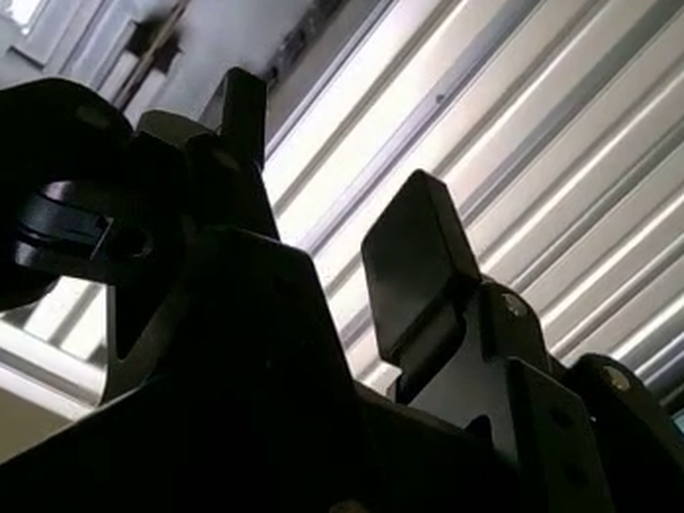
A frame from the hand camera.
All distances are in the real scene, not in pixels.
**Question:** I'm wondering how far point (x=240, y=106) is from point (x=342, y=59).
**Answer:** approximately 0.138 meters

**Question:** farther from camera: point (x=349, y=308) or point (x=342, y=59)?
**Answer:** point (x=349, y=308)

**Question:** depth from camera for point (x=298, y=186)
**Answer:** approximately 0.288 meters

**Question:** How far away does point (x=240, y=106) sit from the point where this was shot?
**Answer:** approximately 0.129 meters

